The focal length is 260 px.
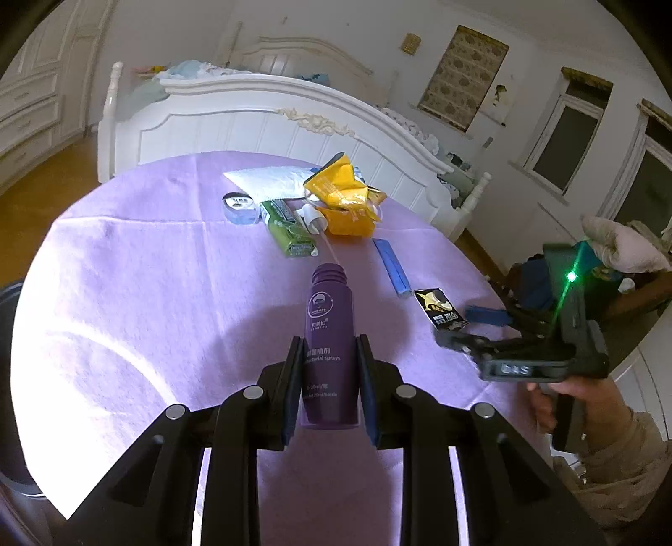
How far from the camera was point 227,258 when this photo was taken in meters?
0.197

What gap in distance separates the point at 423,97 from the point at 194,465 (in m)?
3.331

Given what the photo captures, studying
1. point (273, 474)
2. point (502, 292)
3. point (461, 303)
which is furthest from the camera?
point (502, 292)

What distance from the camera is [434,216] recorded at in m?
1.295

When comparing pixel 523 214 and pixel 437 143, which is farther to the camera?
pixel 523 214

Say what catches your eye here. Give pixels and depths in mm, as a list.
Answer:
- small purple plastic spray bottle [329, 340]: 110 mm
- lilac cloth [126, 294]: 133 mm
- crumpled yellow foil bag [336, 185]: 294 mm
- green rectangular pack [286, 229]: 232 mm
- orange wrapper [351, 219]: 280 mm
- dark lid [238, 206]: 237 mm

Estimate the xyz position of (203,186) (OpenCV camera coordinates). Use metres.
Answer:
(-0.139, -0.103, 0.249)

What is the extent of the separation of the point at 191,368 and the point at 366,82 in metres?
3.154

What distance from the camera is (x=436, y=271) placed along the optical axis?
31.5 centimetres

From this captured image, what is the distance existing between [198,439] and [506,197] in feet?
8.677

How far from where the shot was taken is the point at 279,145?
0.928m

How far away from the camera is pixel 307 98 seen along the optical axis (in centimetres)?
80.1

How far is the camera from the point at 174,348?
128 mm

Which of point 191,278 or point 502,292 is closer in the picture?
point 191,278

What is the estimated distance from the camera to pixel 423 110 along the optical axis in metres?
2.386

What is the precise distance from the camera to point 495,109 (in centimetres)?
185.4

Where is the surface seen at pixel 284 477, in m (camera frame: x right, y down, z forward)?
(-0.023, 0.102, 0.104)

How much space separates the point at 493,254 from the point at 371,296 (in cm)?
237.7
